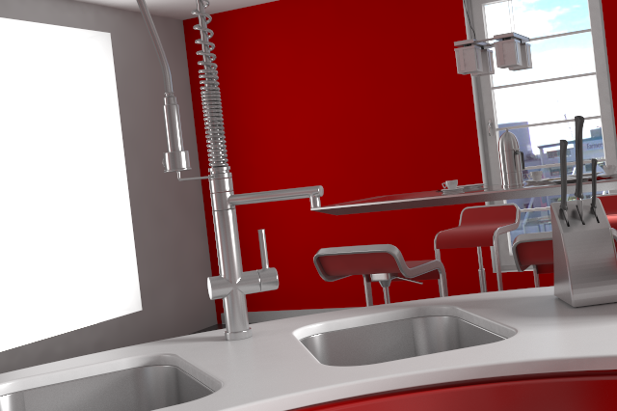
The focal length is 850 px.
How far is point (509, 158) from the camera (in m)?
4.152
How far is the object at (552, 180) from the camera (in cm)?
412.1
